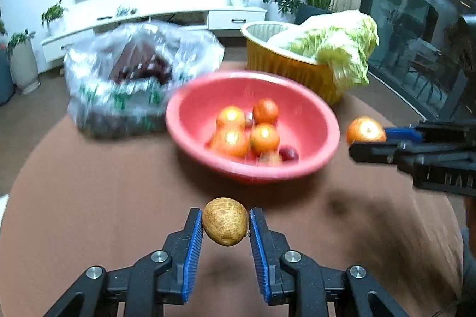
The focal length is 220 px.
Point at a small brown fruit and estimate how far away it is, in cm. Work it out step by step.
Pixel: (224, 221)
Edges: (225, 197), (225, 246)
Span in the image = 246 - 197 = 49 px
Real span: about 2.7 cm
Depth = focal length * real span / span in the image = 220 * 2.7 / 49 = 12.1 cm
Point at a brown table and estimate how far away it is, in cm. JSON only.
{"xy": [90, 216], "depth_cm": 19.2}
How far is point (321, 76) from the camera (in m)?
0.296
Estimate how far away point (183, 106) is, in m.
0.247
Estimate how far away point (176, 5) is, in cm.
161.9
